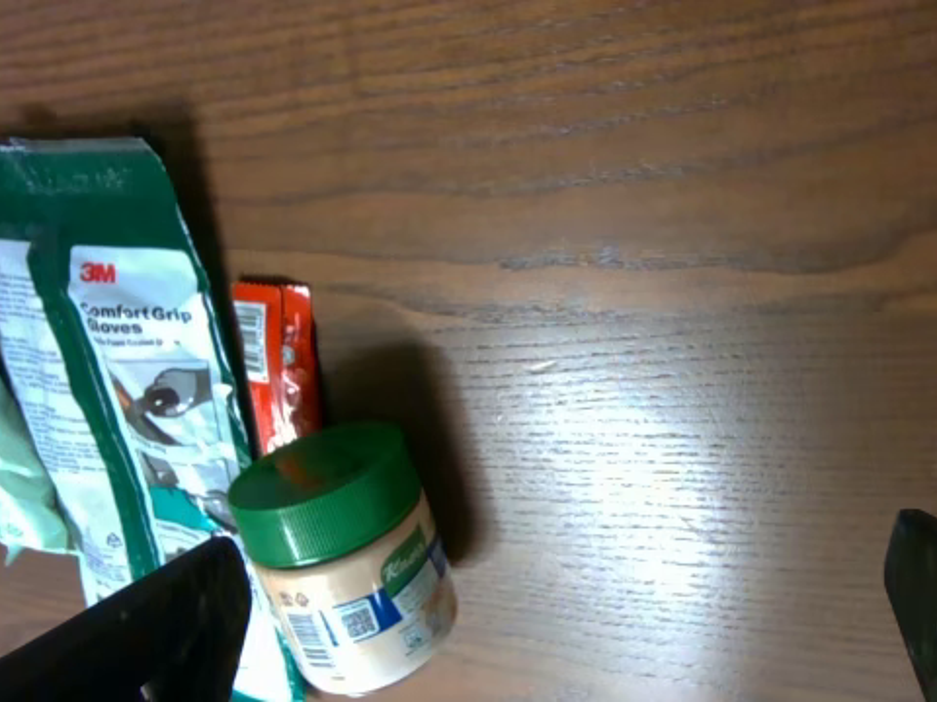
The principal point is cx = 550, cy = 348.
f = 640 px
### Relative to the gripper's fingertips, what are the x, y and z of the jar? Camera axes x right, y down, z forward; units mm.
(-74, 16, 117)

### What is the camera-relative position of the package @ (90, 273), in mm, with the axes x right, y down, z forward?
(-189, -31, 258)

